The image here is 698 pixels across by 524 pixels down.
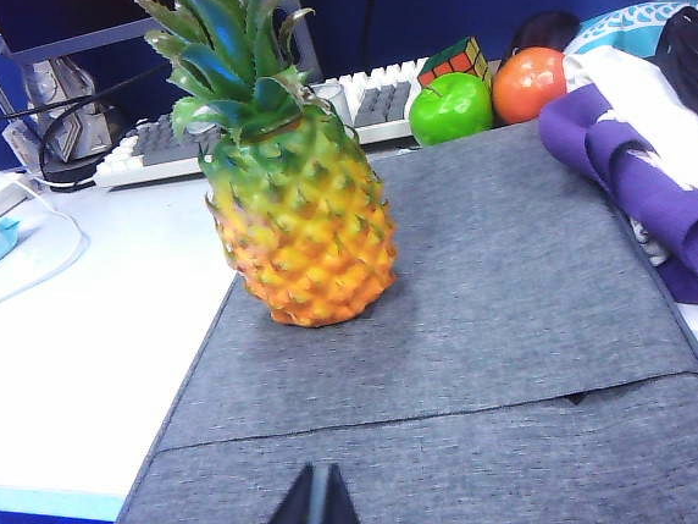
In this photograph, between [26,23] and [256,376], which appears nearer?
[256,376]

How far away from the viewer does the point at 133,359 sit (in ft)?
1.32

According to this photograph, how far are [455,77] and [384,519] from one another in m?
0.41

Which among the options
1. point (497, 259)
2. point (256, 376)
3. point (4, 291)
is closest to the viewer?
point (256, 376)

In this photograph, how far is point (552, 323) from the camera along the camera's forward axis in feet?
0.95

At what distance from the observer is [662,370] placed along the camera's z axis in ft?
0.79

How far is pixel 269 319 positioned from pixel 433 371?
0.423 ft

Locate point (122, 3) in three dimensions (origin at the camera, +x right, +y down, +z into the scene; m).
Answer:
(-0.249, -0.285, 0.623)

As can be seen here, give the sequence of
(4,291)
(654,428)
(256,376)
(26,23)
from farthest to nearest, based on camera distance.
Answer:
(26,23), (4,291), (256,376), (654,428)

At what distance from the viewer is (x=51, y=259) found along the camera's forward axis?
1.988 feet

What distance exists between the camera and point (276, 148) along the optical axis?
0.28 metres

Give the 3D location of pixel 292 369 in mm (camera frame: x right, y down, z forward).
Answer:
(-32, 61, 319)

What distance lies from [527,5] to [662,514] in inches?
23.95

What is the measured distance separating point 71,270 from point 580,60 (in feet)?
1.67

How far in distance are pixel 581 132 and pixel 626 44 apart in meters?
0.25

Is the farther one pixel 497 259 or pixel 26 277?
pixel 26 277

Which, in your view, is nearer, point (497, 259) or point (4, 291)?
point (497, 259)

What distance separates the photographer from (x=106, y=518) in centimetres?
30.4

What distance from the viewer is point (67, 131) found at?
777 mm

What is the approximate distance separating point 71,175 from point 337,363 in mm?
631

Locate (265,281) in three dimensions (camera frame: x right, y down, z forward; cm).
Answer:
(-4.8, 1.1, 31.8)

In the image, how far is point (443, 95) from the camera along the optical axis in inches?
20.20

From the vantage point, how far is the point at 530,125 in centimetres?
46.4
